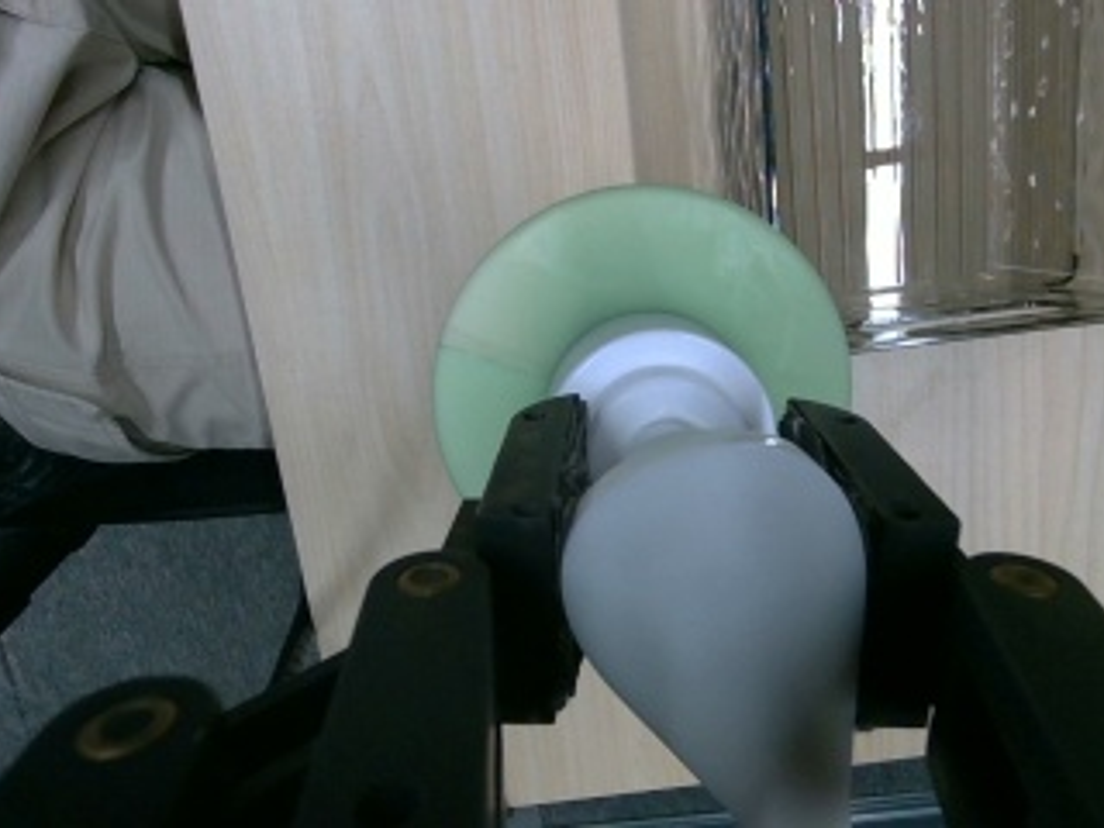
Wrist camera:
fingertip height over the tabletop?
about 21.1 centimetres
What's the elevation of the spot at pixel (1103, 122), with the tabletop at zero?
about 1.5 centimetres
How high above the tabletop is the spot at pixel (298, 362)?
about 0.0 centimetres
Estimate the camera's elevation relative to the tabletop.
about 31.8 centimetres
